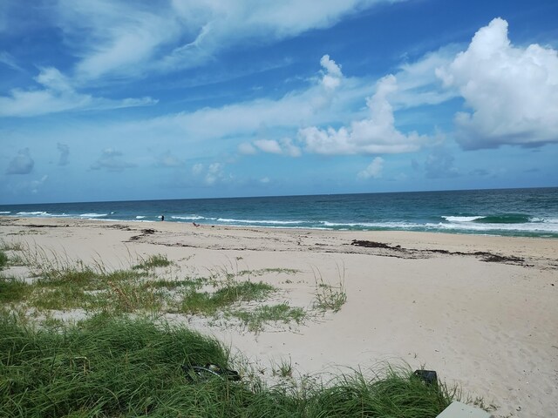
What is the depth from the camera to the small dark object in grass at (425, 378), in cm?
412.9
